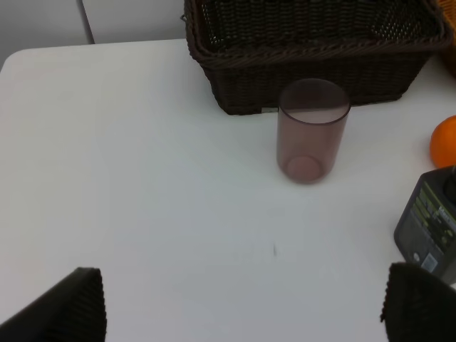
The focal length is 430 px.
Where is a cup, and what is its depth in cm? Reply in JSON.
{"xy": [313, 130], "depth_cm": 40.6}
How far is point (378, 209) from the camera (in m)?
0.46
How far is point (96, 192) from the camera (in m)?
0.48
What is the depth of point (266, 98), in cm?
53.5
